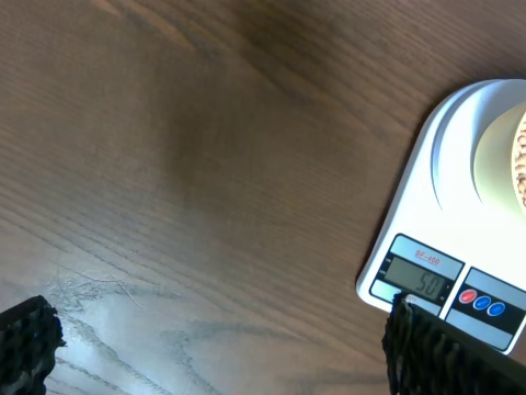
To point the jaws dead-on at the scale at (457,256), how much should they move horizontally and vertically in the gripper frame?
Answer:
189mm to the right, then 96mm down
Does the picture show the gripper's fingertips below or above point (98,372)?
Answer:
above
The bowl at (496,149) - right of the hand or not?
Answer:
yes
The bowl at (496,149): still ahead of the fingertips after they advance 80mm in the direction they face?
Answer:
yes
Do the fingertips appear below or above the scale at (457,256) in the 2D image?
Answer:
below
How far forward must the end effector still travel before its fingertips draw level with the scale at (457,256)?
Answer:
166mm
